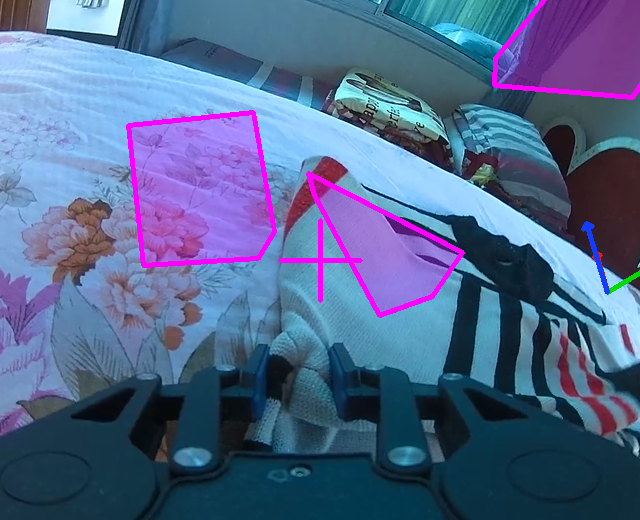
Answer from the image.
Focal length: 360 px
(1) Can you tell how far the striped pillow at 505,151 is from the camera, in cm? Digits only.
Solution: 129.7
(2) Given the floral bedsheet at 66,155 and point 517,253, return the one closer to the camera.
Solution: floral bedsheet at 66,155
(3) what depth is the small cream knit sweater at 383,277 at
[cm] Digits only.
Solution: 22.9
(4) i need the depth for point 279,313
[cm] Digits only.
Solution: 19.4
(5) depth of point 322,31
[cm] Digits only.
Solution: 155.1
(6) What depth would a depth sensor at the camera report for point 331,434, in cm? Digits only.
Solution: 14.3
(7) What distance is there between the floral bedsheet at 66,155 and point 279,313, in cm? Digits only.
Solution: 19.5
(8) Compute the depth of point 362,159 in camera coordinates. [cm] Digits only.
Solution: 39.5
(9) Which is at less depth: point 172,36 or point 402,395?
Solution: point 402,395
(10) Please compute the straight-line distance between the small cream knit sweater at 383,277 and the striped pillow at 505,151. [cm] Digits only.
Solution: 136.7
